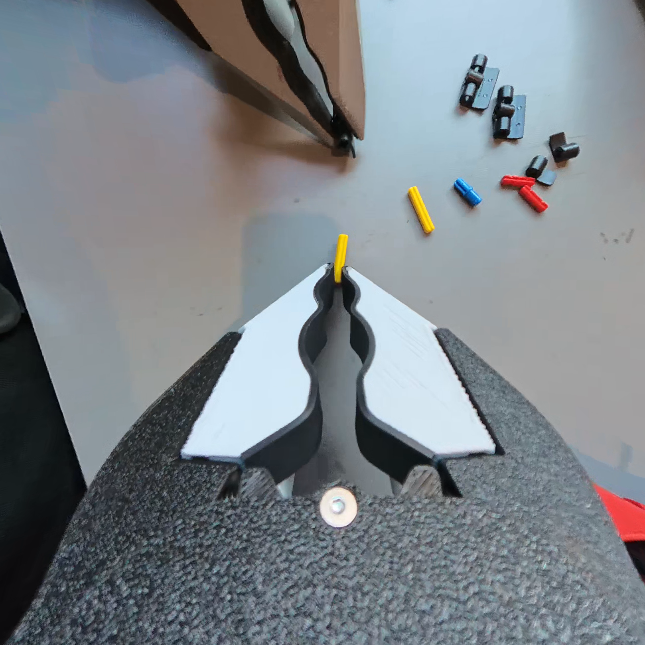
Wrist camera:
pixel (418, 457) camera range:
66 mm
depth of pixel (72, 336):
158 mm
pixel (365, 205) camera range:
155 mm
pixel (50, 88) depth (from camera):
163 mm
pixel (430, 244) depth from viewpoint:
153 mm
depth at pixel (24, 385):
150 mm
